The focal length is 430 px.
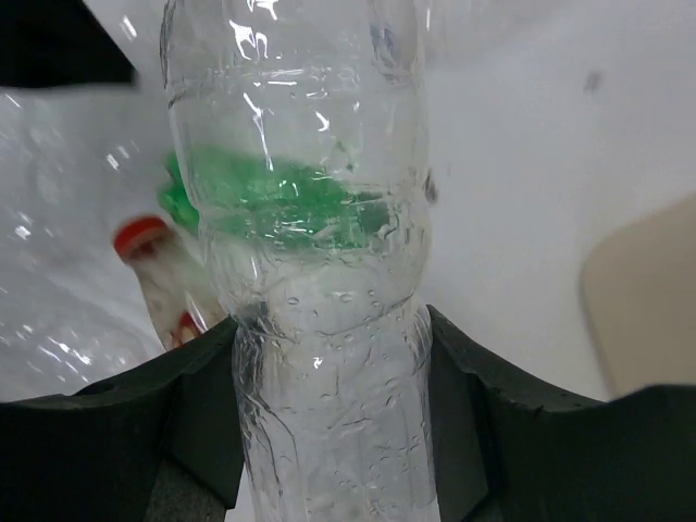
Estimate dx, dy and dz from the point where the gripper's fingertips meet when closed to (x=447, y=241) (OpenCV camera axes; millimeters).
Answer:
(74, -31, 178)

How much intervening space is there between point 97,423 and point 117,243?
0.929 ft

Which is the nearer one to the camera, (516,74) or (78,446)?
(78,446)

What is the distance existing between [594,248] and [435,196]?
0.127m

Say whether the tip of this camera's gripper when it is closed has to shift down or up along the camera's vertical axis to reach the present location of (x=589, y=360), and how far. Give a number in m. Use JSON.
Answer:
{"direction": "down", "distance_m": 0.056}

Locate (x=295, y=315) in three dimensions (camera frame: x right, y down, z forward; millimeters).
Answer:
(-20, 19, 139)

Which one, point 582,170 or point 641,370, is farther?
point 582,170

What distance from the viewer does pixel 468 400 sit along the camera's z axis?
78mm

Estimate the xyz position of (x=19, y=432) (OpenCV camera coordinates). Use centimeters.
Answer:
(-3.6, 1.8, 4.5)

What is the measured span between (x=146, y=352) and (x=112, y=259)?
0.078 meters

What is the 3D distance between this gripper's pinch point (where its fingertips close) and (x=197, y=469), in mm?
74

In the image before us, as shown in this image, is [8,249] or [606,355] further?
[8,249]

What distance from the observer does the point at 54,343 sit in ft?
1.052

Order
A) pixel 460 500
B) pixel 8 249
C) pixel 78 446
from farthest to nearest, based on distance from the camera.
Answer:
pixel 8 249
pixel 460 500
pixel 78 446

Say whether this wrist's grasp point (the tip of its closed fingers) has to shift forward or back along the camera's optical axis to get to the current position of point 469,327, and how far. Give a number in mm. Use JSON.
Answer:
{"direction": "forward", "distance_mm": 168}

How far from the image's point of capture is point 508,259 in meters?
0.324

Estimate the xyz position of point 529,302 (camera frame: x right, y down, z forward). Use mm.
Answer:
(128, 34, 319)

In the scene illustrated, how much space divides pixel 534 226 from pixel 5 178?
0.423 meters

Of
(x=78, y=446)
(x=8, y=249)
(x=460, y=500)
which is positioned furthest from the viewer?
(x=8, y=249)

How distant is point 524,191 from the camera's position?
1.089 ft

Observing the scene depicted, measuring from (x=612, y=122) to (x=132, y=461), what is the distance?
39.1 cm

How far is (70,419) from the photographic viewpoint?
0.048m

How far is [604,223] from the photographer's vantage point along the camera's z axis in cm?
32.6

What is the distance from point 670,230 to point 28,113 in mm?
522

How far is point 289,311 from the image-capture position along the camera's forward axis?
13.9cm

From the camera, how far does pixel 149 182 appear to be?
1.112 feet

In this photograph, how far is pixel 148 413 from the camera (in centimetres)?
6.5
